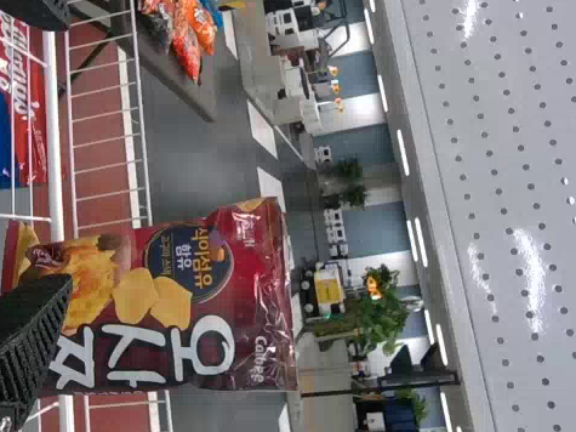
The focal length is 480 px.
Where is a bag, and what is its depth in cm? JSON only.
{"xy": [178, 303], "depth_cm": 36.6}
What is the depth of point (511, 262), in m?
0.367
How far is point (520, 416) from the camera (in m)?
0.345
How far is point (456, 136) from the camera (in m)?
0.394
